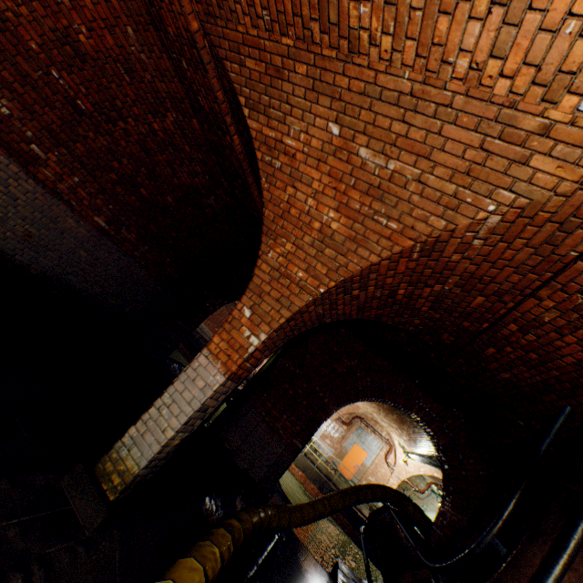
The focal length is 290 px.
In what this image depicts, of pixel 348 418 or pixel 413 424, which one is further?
pixel 348 418

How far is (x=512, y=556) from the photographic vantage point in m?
2.84

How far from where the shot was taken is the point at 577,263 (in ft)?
7.09

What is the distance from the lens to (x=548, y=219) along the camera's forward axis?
6.91 feet

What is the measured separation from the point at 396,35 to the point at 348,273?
1.90 meters

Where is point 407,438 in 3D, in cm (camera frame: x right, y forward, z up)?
(594, 1491, -752)

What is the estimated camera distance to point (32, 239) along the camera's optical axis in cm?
549

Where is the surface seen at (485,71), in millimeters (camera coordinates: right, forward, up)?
(1195, 1799, 1358)

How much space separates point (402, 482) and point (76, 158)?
32509mm

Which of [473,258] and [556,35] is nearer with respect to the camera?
[556,35]

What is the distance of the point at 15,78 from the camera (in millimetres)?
4148

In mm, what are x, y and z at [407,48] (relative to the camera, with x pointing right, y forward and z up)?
(796, 1997, 1663)

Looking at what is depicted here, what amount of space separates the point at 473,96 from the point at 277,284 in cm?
237

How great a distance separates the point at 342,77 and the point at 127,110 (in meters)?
4.22

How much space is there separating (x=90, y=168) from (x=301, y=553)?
972 cm

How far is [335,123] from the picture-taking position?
2.72m

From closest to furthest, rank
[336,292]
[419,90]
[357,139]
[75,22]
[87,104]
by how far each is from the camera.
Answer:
1. [419,90]
2. [357,139]
3. [336,292]
4. [75,22]
5. [87,104]

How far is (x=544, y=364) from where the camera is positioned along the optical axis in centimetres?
326

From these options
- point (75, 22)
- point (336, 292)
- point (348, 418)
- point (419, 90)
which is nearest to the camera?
point (419, 90)

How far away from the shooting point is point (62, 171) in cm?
522

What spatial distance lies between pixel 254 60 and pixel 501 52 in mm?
2268

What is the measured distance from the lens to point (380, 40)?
81.7 inches

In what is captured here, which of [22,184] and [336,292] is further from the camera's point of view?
[22,184]
